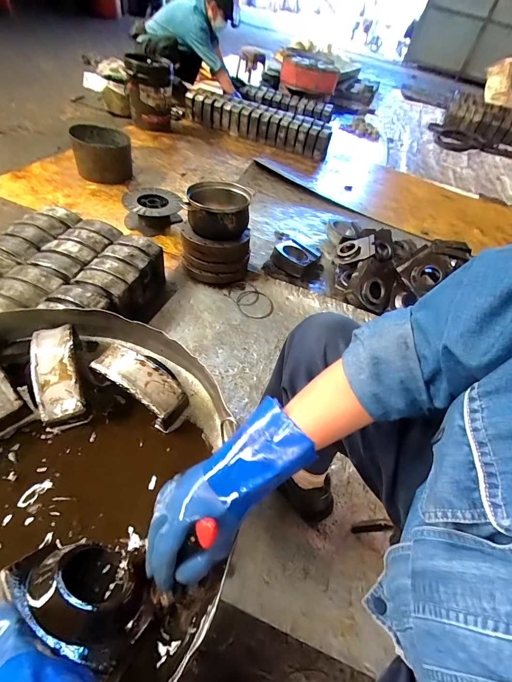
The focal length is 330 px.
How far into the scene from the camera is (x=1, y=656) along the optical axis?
10.55 inches

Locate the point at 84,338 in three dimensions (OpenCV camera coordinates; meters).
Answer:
(-0.335, -0.004, 0.645)

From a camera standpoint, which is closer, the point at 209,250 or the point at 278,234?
the point at 209,250

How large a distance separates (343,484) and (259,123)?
2.486 meters

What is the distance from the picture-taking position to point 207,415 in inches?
22.65

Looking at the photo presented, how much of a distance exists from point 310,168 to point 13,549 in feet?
7.704

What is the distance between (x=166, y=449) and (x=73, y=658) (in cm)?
24.5

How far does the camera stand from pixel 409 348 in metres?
0.310

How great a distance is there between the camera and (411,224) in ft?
6.356

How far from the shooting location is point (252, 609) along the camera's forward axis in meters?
0.660

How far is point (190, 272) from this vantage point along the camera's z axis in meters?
1.233

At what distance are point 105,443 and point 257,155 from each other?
2.200m

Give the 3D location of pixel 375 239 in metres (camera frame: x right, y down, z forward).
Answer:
(0.560, -0.474, 1.546)

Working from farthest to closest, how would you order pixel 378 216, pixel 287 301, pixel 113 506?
pixel 378 216 > pixel 287 301 > pixel 113 506

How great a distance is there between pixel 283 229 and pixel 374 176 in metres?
1.151

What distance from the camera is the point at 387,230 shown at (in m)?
1.680

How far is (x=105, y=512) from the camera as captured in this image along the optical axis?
455 mm

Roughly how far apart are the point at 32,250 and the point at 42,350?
2.324ft

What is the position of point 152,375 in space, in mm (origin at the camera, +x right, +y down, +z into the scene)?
(-165, 54, 527)

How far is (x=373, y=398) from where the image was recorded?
334 millimetres

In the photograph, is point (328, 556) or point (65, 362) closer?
point (65, 362)

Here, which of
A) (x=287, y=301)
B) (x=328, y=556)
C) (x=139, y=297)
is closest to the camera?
(x=328, y=556)

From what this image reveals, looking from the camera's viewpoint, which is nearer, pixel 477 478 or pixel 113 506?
pixel 477 478
